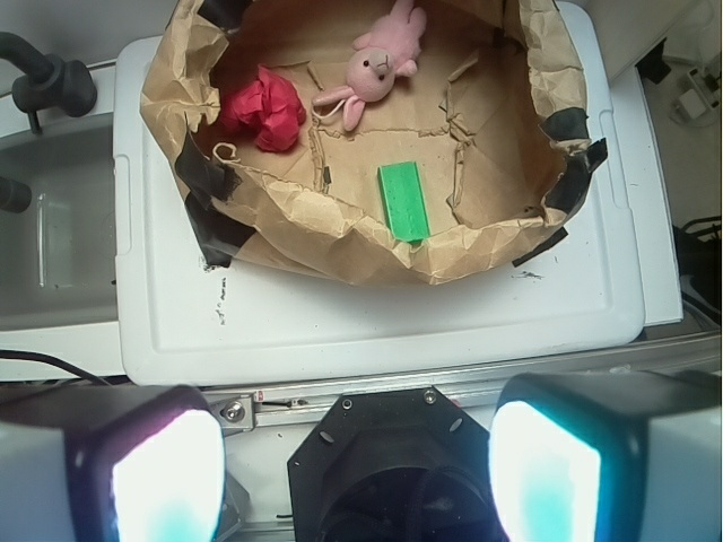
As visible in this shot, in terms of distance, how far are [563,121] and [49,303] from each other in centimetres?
38.0

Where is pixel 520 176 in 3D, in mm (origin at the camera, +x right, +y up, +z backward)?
(138, 78, -286)

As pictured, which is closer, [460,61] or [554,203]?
[554,203]

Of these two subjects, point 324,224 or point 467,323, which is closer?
point 324,224

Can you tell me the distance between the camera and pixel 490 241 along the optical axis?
17.7 cm

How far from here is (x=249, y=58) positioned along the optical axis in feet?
0.958

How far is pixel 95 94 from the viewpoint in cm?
29.7

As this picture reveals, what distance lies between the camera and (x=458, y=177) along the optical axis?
28.7 cm

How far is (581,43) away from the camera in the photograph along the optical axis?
0.965 ft

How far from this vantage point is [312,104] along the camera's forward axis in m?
0.284

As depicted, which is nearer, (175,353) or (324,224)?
(324,224)

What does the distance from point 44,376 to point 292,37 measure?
33.4cm

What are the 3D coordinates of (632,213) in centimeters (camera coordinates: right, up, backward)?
(23.3, 5.0, -28.6)

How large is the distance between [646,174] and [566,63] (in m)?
0.165

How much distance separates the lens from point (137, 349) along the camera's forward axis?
27.6 cm

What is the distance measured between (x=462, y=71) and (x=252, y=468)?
1.127 feet

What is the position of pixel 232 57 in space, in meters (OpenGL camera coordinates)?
(-0.089, 0.176, -0.289)

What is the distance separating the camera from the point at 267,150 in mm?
287

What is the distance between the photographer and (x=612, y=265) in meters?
0.282
